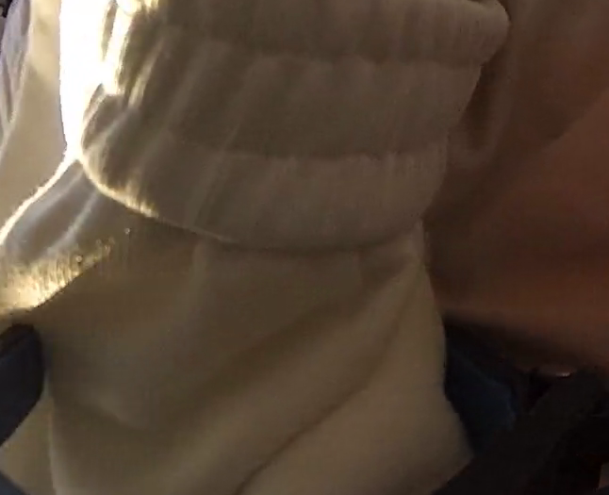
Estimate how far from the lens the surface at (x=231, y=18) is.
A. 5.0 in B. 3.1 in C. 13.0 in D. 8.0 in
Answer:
B
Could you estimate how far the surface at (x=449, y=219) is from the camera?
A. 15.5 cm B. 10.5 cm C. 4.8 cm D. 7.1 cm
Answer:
A
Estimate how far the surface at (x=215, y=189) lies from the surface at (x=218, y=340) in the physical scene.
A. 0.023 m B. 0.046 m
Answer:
A
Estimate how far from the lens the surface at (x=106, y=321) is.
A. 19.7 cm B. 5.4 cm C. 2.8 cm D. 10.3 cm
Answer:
D
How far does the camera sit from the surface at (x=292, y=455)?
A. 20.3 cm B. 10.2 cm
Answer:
B
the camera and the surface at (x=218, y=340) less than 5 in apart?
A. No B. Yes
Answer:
B
